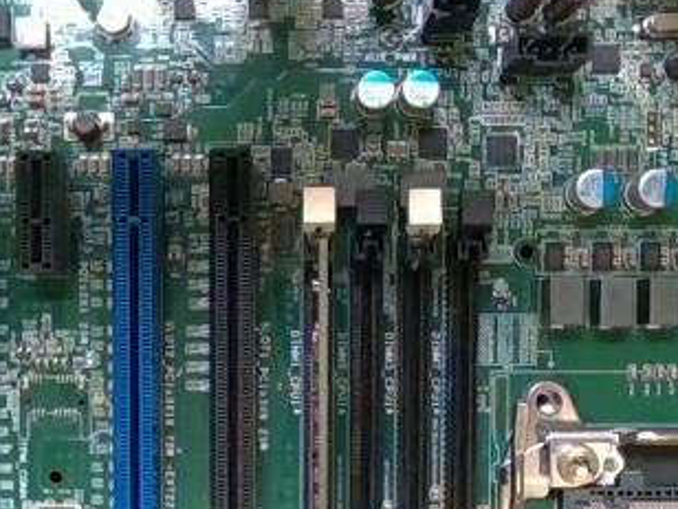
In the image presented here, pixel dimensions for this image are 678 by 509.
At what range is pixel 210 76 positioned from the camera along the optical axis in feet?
0.634

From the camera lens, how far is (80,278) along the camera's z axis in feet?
0.615

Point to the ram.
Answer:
(322,494)

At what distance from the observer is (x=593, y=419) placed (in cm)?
19.0

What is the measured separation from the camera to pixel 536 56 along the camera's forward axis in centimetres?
18.8

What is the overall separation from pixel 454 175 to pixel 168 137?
0.205 feet

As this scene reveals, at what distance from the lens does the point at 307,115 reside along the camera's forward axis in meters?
0.194

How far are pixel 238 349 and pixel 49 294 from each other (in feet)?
0.144

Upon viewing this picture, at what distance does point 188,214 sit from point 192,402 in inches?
1.61

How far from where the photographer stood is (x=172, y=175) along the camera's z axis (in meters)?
0.191

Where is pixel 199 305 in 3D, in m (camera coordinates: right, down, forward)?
(-0.031, 0.011, 0.189)

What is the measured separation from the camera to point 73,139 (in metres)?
0.190

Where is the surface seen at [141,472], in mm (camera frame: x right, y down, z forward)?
(-42, 46, 176)

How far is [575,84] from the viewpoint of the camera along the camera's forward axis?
19.7 centimetres

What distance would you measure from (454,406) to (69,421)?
0.084 m
